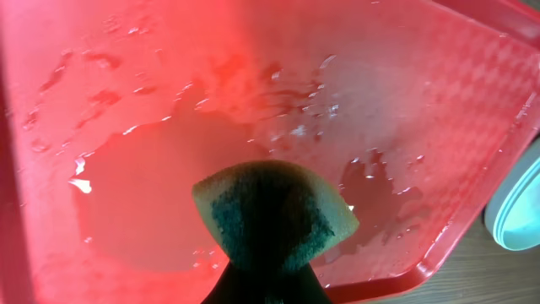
I need to know: is the spot at pixel column 465, row 256 over 30 cm from the camera? Answer in JSON. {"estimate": true}
camera to the spot at pixel column 420, row 263 distance pls
[cm] Answer in JSON. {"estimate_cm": 33.2}
Which is more close to camera, the spot at pixel column 411, row 143 or the spot at pixel column 475, row 158? Answer in JSON. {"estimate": "spot at pixel column 411, row 143"}
I want to know how far the spot at pixel column 398, row 283 is from the camera. [cm] Answer in JSON. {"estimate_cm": 32.8}
From the camera, how far is the spot at pixel column 194, row 263? [cm] Answer in JSON. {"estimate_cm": 21.1}
Checking: how far is the spot at pixel column 439, row 229 from my camera right now? [cm] Answer in JSON. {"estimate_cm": 31.0}
